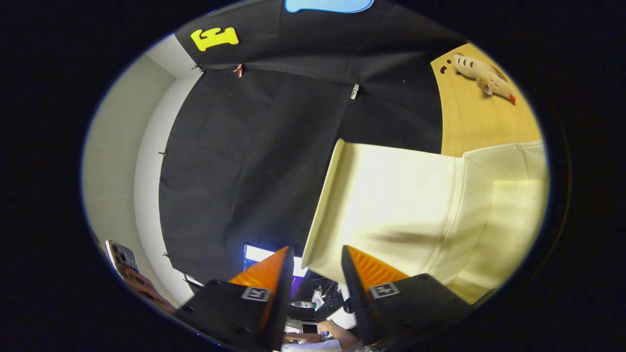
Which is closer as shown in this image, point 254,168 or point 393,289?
point 393,289

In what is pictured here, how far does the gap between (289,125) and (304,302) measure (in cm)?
124.2

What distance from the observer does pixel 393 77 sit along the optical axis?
0.590 meters

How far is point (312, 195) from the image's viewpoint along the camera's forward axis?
2.545 feet

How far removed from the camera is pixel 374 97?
2.396ft

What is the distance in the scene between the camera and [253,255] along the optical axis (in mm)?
643

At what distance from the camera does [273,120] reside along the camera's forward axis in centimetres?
76.7

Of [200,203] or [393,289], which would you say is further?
[200,203]

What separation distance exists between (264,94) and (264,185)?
1.972 feet

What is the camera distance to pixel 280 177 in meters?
0.776

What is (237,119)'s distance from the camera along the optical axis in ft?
2.521

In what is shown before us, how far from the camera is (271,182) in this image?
77.8cm

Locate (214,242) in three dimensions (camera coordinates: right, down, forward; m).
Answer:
(-0.631, 0.424, 0.769)

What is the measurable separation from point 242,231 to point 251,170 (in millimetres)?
385

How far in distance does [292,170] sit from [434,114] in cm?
87.6

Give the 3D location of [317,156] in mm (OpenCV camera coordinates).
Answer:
(-2, -145, 765)

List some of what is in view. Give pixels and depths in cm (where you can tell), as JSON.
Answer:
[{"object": "black cloth wall", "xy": [254, 146], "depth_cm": 77.3}, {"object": "small striped plush toy", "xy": [481, 76]}, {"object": "keyboard", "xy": [330, 305]}, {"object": "phone", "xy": [122, 256]}, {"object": "lit screen", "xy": [257, 254], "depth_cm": 64.2}, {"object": "cream storage box", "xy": [391, 210]}]
